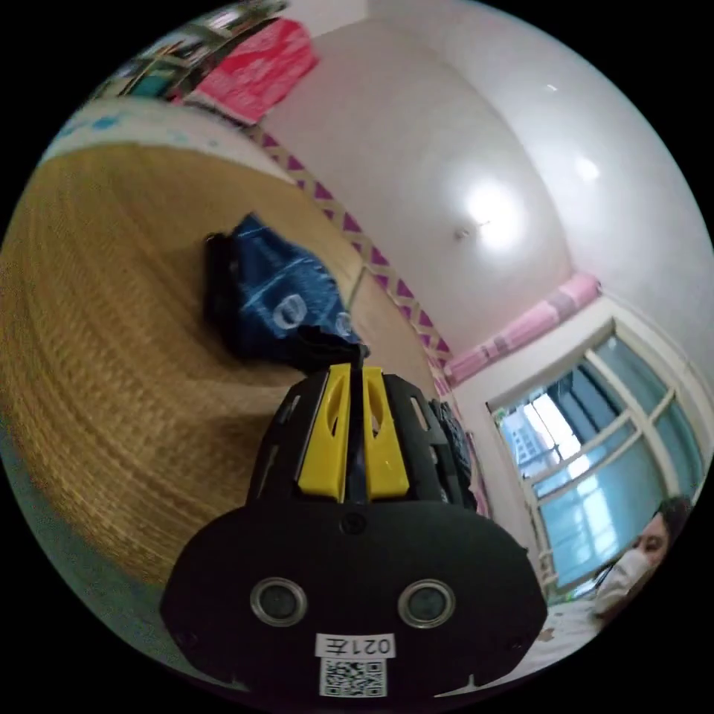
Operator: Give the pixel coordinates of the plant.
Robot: Can't see any plant.
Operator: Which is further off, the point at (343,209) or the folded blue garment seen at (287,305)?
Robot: The point at (343,209).
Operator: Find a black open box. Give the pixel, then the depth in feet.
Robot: Not in view.
